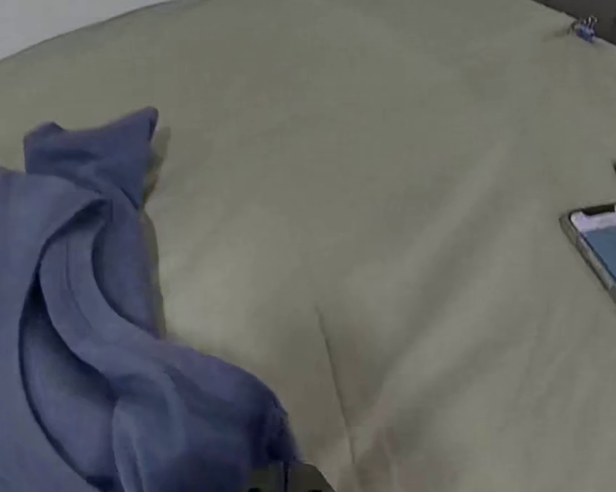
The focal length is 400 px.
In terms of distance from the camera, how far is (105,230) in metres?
0.202

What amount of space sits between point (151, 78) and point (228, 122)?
17.1 centimetres

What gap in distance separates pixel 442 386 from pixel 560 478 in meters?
0.069

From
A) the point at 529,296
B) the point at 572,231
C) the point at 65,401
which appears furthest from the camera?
the point at 572,231

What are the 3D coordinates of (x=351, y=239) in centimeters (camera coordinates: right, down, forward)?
(2.4, -0.3, 22.0)

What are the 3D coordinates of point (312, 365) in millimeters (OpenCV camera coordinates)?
(2, 52, 172)

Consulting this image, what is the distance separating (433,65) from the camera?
1.208ft

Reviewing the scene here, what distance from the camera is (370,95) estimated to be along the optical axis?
329mm

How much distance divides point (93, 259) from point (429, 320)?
170 mm

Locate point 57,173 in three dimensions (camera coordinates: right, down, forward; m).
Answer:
(-0.170, -0.054, 0.240)

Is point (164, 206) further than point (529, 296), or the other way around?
point (164, 206)

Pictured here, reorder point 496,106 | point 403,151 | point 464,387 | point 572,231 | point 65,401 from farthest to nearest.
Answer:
point 496,106 > point 403,151 > point 572,231 > point 464,387 > point 65,401

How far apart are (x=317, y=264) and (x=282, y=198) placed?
0.187ft

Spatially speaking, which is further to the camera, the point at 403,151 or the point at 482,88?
the point at 482,88

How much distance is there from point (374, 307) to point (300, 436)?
7.1 centimetres

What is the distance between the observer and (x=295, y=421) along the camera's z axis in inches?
6.11

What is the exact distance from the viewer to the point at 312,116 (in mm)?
311

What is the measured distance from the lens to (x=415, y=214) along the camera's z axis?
0.758ft

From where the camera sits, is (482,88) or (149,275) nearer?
(149,275)

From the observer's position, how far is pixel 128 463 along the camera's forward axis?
123mm

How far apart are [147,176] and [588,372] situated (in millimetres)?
298

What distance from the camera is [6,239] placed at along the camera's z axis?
190mm

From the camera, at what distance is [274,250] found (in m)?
0.217
